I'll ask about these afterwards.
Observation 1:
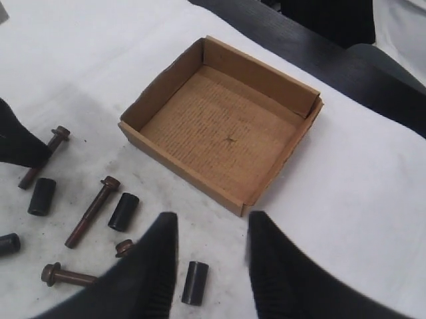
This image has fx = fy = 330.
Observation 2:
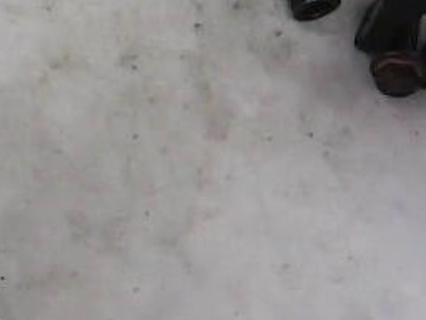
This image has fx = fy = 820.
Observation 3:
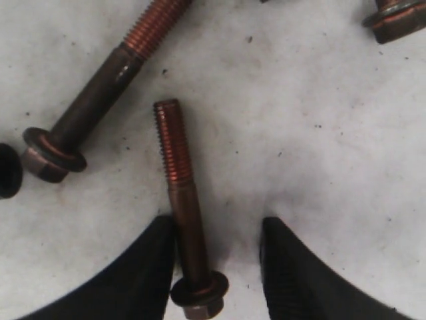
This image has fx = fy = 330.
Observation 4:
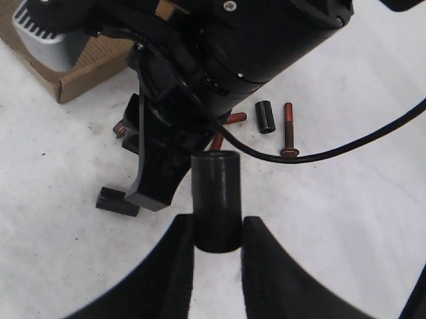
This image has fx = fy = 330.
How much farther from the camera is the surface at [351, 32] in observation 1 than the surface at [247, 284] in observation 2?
45.0 centimetres
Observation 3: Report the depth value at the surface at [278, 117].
about 11.3 centimetres
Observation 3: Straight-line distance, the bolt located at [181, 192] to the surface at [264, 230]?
about 3.0 centimetres
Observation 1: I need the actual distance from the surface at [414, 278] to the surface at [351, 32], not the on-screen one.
about 56.5 centimetres
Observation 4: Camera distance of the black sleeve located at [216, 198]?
about 11.3 centimetres
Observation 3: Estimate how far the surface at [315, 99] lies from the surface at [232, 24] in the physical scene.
about 3.8 centimetres
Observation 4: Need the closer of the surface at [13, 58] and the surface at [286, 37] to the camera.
the surface at [286, 37]
